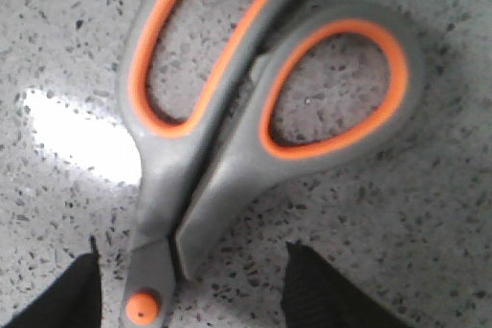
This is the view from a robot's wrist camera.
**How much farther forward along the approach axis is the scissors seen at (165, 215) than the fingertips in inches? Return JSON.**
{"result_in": 0.8}

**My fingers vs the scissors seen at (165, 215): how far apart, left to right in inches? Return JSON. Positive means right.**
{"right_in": -0.4}

